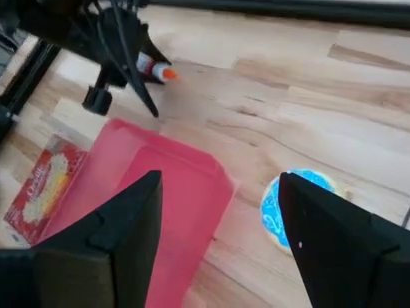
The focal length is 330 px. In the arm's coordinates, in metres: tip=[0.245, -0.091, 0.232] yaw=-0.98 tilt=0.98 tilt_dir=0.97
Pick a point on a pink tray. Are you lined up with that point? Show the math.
Pink tray: at (186, 192)
Where the gripper would land if it went straight down: (333, 268)
Error right in the picture ≈ -0.153 m
Error up in the picture ≈ 0.097 m
Picture right, in the arm's axes = (cos(yaw), sin(yaw)) = (cos(-0.98), sin(-0.98)) = (0.557, -0.830)
Picture up, in the arm's axes = (-sin(yaw), cos(yaw)) = (0.830, 0.557)
Move = error right × picture right + error up × picture up = -0.153 × (0.557, -0.830) + 0.097 × (0.830, 0.557) = (-0.005, 0.181) m
New position = tip + move = (0.245, -0.091) + (-0.005, 0.181) = (0.240, 0.090) m
Length of the move = √((-0.005)² + 0.181²) = 0.181 m
Lined up (within 0.02 m)? 0.181 ≥ 0.02, so no
